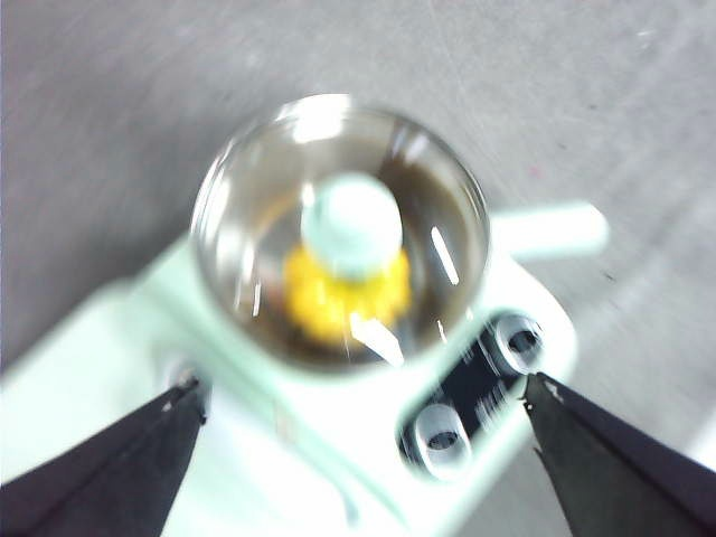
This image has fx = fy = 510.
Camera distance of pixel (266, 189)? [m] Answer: 0.262 metres
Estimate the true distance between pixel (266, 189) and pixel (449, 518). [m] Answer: 0.232 metres
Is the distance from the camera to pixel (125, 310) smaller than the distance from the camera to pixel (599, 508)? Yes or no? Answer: no
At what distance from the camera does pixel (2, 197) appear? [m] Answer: 0.389 metres
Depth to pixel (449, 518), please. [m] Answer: 0.323 metres
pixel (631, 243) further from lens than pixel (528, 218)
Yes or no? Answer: yes
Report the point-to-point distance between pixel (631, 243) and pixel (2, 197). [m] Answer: 0.511 metres
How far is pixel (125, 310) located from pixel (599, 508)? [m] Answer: 0.274 metres
